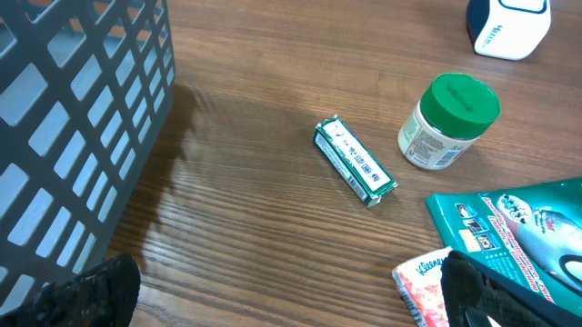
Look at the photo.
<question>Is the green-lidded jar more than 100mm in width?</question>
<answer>no</answer>
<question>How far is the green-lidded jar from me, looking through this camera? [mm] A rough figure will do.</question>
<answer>~262mm</answer>
